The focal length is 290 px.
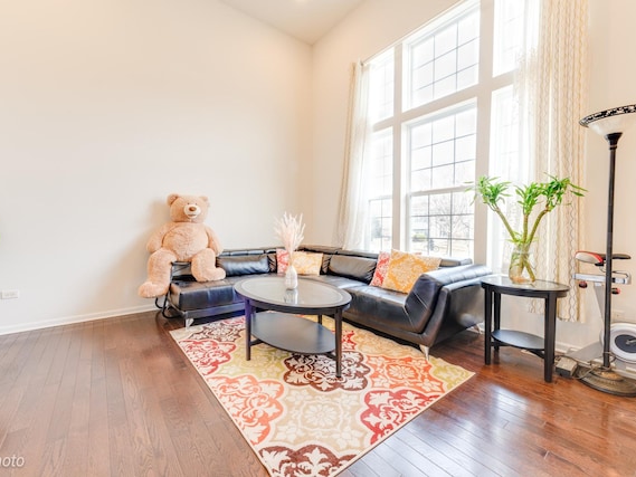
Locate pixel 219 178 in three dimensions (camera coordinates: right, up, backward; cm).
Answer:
(-143, 87, -409)

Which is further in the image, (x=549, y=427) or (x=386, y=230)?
(x=386, y=230)

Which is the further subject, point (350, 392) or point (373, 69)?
point (373, 69)

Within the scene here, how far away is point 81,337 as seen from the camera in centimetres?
272

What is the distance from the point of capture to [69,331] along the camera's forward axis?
2.88m

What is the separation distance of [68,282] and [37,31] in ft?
8.75

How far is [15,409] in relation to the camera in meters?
1.65

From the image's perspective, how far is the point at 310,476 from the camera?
4.18ft

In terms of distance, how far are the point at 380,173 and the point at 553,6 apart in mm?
2249

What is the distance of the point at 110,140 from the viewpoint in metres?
3.27

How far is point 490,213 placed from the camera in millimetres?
2978

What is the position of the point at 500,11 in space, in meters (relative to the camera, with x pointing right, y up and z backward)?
(1.74, 2.18, -2.85)

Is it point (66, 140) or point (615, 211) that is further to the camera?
point (66, 140)

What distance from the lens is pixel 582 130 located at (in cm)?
232

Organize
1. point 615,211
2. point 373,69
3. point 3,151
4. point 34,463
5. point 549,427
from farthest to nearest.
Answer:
1. point 373,69
2. point 3,151
3. point 615,211
4. point 549,427
5. point 34,463

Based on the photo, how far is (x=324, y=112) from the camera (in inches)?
189

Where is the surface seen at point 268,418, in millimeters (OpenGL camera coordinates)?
(-288, -1035, -1643)

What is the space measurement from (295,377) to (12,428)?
1.62 metres

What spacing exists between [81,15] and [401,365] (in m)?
4.88

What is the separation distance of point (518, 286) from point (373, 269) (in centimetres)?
154

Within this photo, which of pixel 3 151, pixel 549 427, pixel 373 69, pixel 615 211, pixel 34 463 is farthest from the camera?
pixel 373 69

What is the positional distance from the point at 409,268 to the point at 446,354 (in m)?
0.87

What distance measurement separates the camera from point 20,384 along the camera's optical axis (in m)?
1.90
